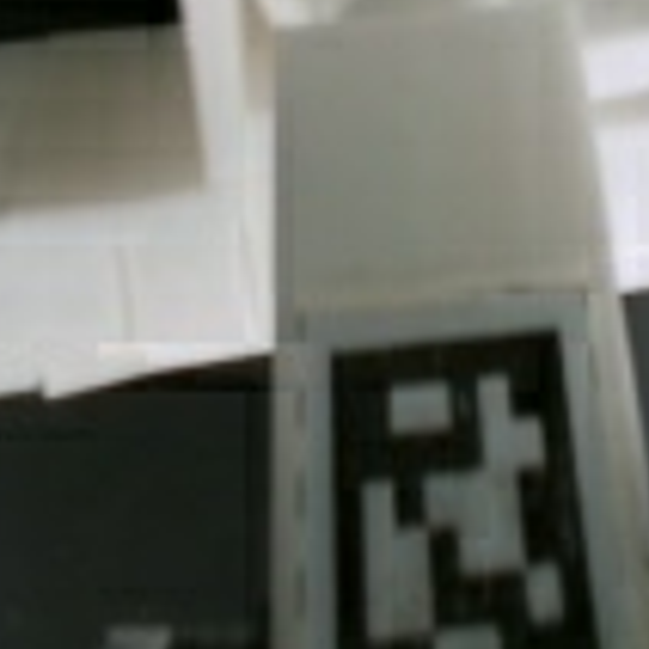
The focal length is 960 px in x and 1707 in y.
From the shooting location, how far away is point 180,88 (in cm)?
16.6

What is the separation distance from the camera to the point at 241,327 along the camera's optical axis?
163 millimetres

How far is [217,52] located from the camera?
143 mm

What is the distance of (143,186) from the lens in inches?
6.16

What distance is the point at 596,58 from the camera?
0.15 meters

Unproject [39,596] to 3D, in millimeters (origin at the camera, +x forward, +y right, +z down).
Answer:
(232, -65, 35)

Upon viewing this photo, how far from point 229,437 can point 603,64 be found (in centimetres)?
10.0

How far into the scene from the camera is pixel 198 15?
5.51 inches

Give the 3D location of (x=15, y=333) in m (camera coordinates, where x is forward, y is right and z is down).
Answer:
(0.163, -0.050, 0.001)

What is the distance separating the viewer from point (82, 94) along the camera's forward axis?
0.552ft

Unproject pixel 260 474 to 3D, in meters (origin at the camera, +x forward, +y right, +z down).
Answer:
(0.219, -0.014, 0.019)

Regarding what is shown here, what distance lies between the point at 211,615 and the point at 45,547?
3.8 centimetres

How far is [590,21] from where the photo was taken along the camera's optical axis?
147 mm

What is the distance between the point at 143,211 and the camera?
0.15 meters
